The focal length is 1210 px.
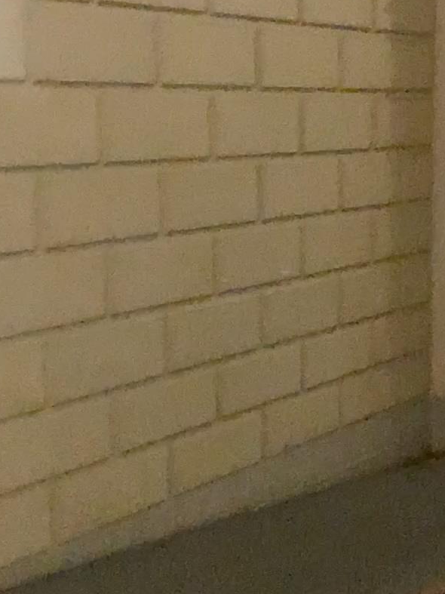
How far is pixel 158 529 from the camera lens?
488 centimetres

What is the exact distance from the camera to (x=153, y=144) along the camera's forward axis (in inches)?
184

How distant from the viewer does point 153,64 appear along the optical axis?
4646 millimetres

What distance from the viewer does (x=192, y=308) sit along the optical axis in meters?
4.92

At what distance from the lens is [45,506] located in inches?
172
